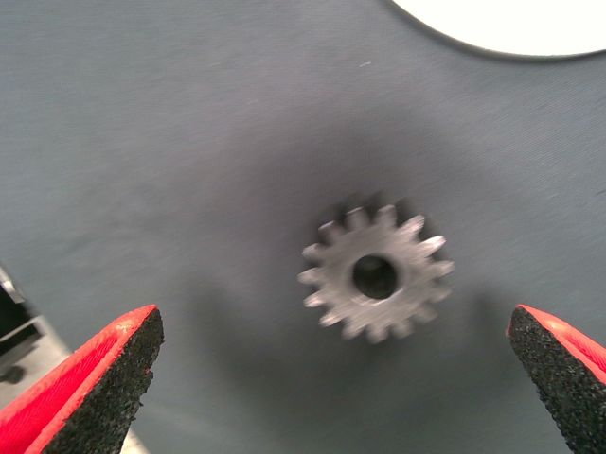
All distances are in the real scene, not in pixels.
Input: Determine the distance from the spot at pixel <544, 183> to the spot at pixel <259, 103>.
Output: 0.093 meters.
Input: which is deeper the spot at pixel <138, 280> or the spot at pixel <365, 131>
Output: The spot at pixel <138, 280>.
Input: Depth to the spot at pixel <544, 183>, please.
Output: 0.113 meters.
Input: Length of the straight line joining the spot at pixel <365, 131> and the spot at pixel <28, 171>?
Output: 0.126 meters.
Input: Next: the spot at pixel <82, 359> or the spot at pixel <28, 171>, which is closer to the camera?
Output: The spot at pixel <82, 359>.
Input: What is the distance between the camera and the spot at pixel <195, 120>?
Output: 0.122 meters.
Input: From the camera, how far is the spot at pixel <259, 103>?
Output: 0.117 meters.
